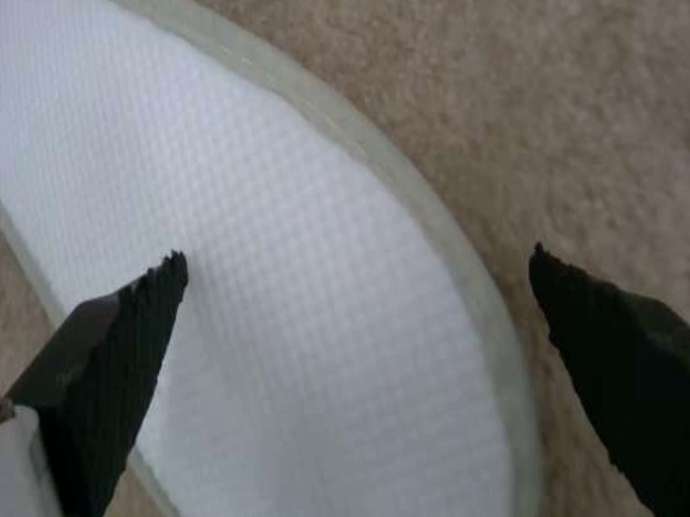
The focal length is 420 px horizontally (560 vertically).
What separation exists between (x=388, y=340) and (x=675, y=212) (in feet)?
0.272

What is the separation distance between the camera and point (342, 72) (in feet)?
0.483

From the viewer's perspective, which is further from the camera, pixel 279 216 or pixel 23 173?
pixel 23 173

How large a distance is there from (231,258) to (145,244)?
0.035 meters

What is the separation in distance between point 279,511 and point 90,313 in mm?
74

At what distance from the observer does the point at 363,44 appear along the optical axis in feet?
0.481

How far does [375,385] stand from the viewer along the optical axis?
11.8 cm

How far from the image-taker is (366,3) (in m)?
0.148

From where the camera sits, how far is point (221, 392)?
0.133m

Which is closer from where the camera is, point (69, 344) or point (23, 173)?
point (69, 344)

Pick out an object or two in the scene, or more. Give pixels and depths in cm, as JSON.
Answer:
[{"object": "carpet", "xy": [617, 115], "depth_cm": 12.5}]

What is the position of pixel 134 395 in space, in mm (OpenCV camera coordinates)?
(-49, 24, 92)

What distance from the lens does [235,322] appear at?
5.20 inches

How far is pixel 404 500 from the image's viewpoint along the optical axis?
4.43 inches

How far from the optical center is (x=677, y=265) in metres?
0.116

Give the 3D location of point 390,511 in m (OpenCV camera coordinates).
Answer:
(0.012, 0.053, 0.115)

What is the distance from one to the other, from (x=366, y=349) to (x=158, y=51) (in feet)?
0.354
